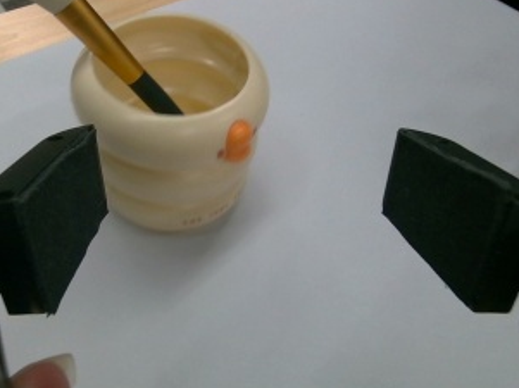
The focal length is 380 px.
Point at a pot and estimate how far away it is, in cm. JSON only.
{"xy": [171, 140], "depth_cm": 16.8}
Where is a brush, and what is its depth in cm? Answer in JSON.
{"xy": [104, 50], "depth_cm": 16.7}
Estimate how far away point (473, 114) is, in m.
0.346
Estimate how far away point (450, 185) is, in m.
0.082
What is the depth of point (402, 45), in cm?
39.4
